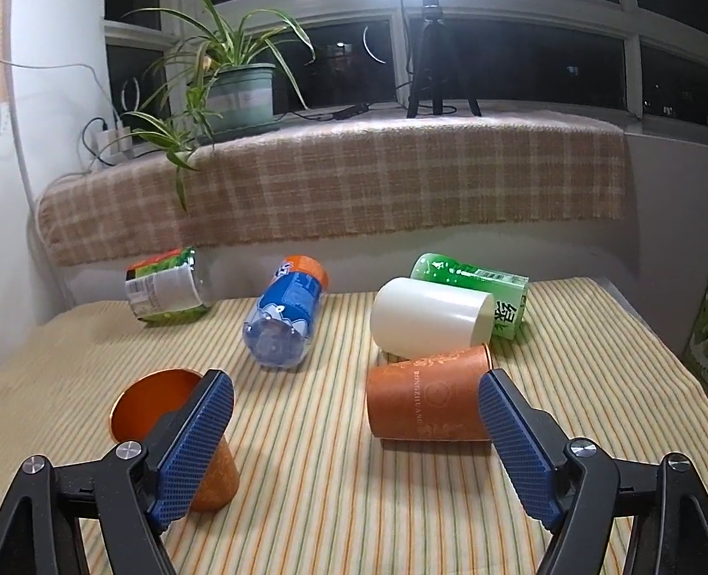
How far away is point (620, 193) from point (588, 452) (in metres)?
0.49

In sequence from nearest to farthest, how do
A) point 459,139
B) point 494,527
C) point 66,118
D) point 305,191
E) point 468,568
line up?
1. point 468,568
2. point 494,527
3. point 459,139
4. point 305,191
5. point 66,118

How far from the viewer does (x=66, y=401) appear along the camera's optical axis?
0.993 ft

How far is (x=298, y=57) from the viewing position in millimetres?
1030

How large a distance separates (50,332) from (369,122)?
57.2 cm

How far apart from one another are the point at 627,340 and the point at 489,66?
3.502 ft

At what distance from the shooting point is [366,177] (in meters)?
0.43

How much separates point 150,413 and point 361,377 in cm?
18.4

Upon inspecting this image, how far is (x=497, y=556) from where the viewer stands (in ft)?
0.54

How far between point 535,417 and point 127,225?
0.56 m

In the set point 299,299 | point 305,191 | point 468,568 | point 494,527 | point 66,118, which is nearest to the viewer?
point 468,568

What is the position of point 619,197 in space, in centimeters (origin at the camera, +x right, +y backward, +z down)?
(36.8, -40.4, -12.1)

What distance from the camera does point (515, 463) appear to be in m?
0.08

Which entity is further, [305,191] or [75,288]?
[75,288]

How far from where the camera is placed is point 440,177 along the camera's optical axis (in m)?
0.43

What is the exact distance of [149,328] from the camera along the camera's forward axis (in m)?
0.43

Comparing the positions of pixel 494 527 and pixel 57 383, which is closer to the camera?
pixel 494 527

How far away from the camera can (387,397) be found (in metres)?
0.24

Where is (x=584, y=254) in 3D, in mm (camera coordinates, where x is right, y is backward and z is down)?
(338, -464, -46)

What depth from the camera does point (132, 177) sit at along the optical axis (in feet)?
1.45

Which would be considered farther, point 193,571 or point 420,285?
point 420,285

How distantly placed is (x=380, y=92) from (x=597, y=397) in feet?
3.63

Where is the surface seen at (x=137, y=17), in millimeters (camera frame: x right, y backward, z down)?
(-672, -759, -824)
